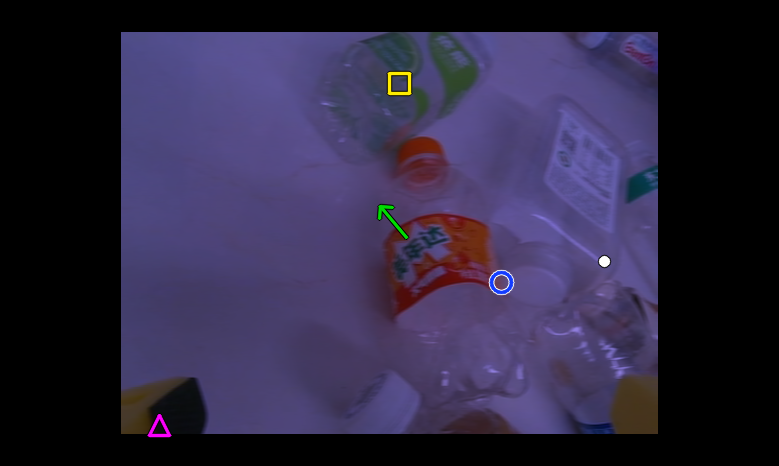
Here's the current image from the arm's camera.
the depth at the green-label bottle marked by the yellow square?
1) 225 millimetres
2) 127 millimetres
1
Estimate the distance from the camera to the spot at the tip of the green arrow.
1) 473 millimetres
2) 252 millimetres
2
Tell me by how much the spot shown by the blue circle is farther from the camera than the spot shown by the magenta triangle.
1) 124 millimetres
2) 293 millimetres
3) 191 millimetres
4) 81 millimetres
1
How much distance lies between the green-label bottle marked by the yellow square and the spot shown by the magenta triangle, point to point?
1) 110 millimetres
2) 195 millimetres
2
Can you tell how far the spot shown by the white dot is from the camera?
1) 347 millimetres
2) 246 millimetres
2
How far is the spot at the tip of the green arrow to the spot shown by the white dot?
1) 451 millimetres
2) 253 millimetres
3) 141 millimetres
3
